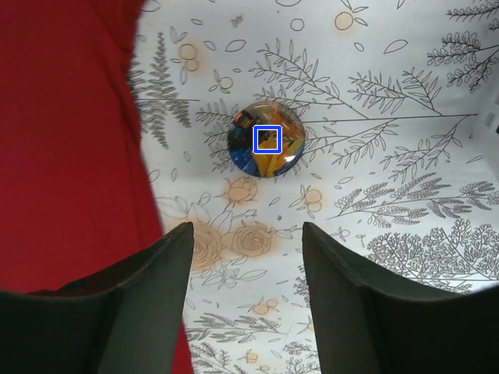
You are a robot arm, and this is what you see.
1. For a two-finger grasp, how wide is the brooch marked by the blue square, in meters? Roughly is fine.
0.04
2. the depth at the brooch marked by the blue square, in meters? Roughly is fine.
0.17
